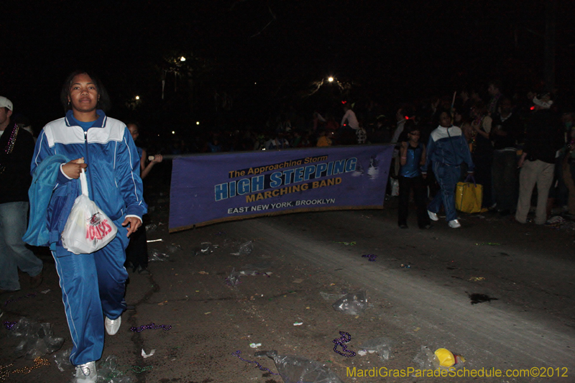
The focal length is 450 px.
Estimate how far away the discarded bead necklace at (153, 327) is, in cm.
424.2
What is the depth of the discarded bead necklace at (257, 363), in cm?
352.7
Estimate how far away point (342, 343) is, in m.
3.836
